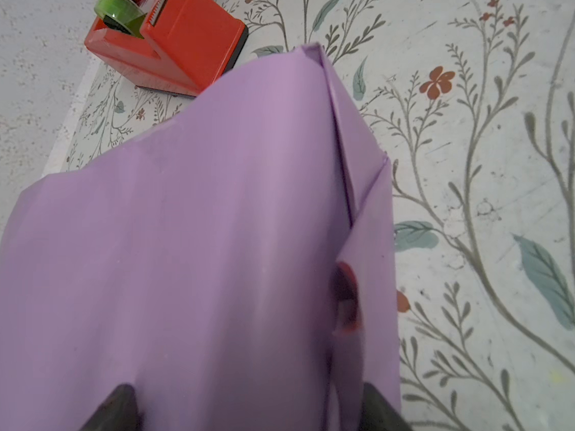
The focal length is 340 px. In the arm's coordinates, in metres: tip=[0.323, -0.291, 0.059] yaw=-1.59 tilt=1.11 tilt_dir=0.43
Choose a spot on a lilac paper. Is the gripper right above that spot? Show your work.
Lilac paper: pixel (170, 254)
Spot straight below the gripper: (246, 405)
Offset right in the picture ≈ -0.011 m
Offset up in the picture ≈ 0.038 m
Picture right, in the arm's axes = (cos(yaw), sin(yaw)) = (cos(-1.59), sin(-1.59)) = (-0.019, -1.000)
Picture up, in the arm's axes = (-sin(yaw), cos(yaw)) = (1.000, -0.019)
Move = offset right × picture right + offset up × picture up = -0.011 × (-0.019, -1.000) + 0.038 × (1.000, -0.019) = (0.038, 0.010) m
New position = tip + move = (0.323, -0.291) + (0.038, 0.010) = (0.361, -0.281) m
Distance to move = √(0.038² + 0.010²) = 0.039 m
Lined up (within 0.02 m)? 0.039 ≥ 0.02, so no
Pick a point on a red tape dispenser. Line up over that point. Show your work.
Red tape dispenser: pixel (187, 48)
Spot straight below the gripper: (246, 405)
Offset right in the picture ≈ -0.069 m
Offset up in the picture ≈ 0.205 m
Picture right, in the arm's axes = (cos(yaw), sin(yaw)) = (cos(-1.59), sin(-1.59)) = (-0.019, -1.000)
Picture up, in the arm's axes = (-sin(yaw), cos(yaw)) = (1.000, -0.019)
Move = offset right × picture right + offset up × picture up = -0.069 × (-0.019, -1.000) + 0.205 × (1.000, -0.019) = (0.206, 0.065) m
New position = tip + move = (0.323, -0.291) + (0.206, 0.065) = (0.529, -0.226) m
Distance to move = √(0.206² + 0.065²) = 0.216 m
Lined up to begin with (within 0.02 m)? 0.216 ≥ 0.02, so no
